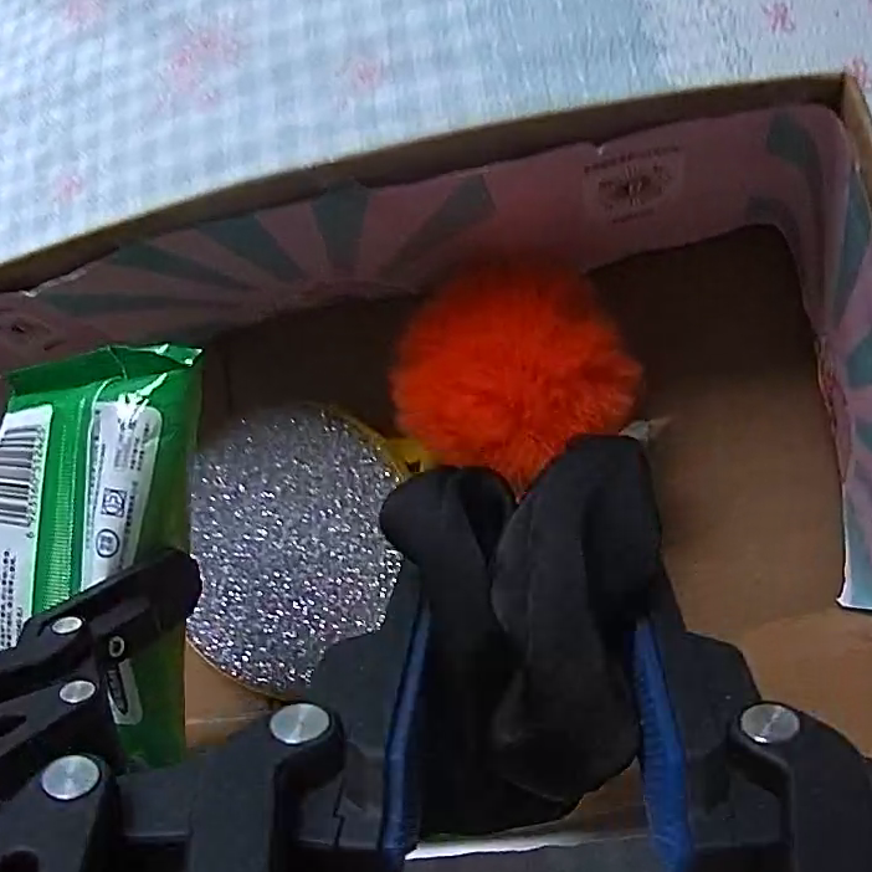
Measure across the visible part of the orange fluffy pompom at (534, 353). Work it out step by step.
True size ≈ 6.9 cm
Edge pixels: (408, 434), (605, 309)
Size in pixels = √((605 − 408)² + (434 − 309)²) = 233 px
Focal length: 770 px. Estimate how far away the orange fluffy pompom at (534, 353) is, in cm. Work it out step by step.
Depth = focal length × true size ÷ size in pixels = 770 × 6.9 ÷ 233 = 22.8 cm
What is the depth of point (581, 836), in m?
0.15
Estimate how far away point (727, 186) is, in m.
0.22
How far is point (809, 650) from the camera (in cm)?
20.7
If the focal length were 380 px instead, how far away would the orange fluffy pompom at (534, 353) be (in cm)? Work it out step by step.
Depth = focal length × true size ÷ size in pixels = 380 × 6.9 ÷ 233 = 11.3 cm
